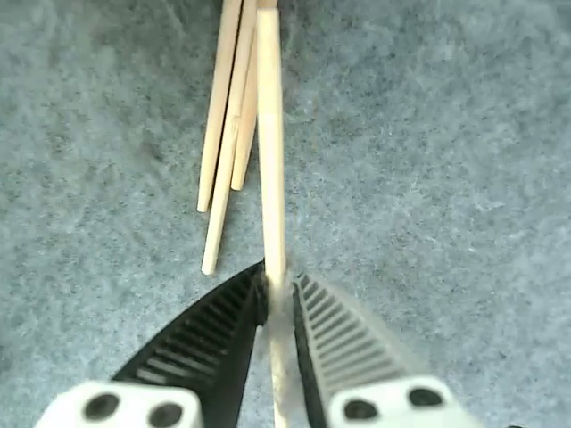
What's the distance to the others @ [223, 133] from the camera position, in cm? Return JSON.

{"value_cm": 15.0}

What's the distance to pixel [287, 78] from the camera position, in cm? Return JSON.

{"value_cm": 14.2}

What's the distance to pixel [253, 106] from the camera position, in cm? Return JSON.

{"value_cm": 14.5}

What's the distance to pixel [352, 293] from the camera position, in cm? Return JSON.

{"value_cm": 17.7}

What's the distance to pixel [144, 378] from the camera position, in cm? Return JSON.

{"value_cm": 8.2}

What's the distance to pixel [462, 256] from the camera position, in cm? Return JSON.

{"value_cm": 16.6}

